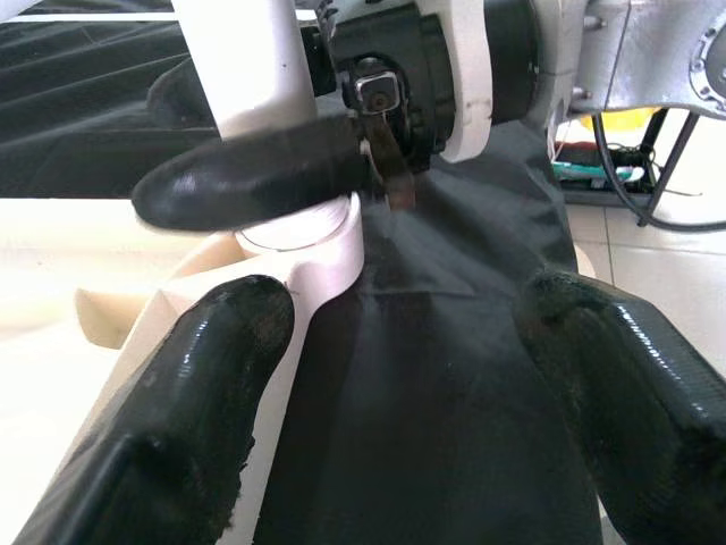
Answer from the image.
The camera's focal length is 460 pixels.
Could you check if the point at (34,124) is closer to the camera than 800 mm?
yep
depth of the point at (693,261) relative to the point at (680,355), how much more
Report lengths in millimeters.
915 mm
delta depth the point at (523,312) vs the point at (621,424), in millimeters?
32 mm
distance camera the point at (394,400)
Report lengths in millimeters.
200 mm
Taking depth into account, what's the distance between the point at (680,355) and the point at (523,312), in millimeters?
37 mm
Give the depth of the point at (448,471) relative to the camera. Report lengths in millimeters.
177 mm
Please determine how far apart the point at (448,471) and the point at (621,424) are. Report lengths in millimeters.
123 mm
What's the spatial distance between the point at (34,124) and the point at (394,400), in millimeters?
428 mm
